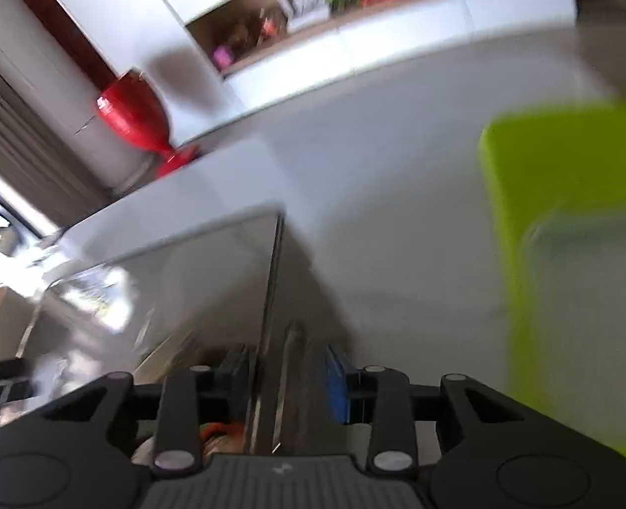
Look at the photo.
**Give me the range from the camera to the red vase at x=132, y=113.**
Around 1.53 metres.

**What's the camera depth reading for pixel x=177, y=221?**
Around 0.59 metres.

**depth of the lime-green bin at x=581, y=227**
Around 0.25 metres.

**What depth does the camera see pixel x=478, y=10 at?**
Around 1.41 metres.

**how much farther is pixel x=25, y=94 compared to pixel x=417, y=129**
Around 1.05 metres.

**What depth would a depth sensor at the camera report for pixel x=467, y=168?**
Around 0.39 metres.

